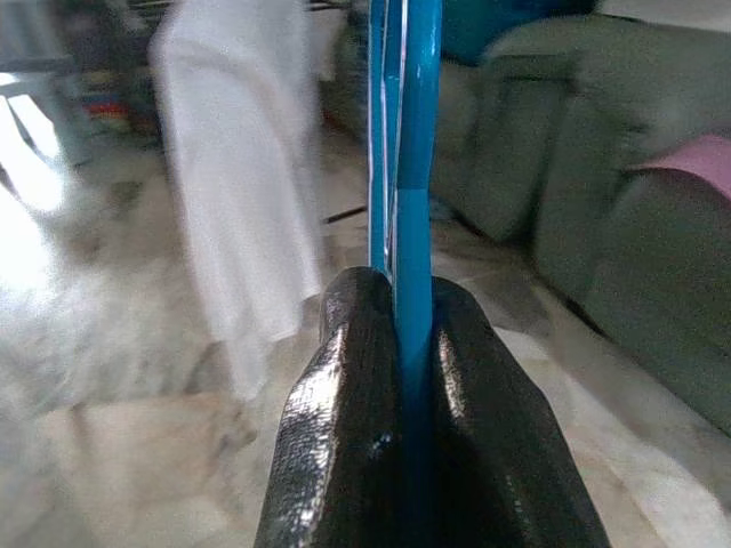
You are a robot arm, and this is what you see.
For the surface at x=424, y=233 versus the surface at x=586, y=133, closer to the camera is the surface at x=424, y=233.
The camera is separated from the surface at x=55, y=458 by 84.8 centimetres.
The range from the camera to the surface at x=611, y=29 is 87.1 centimetres.
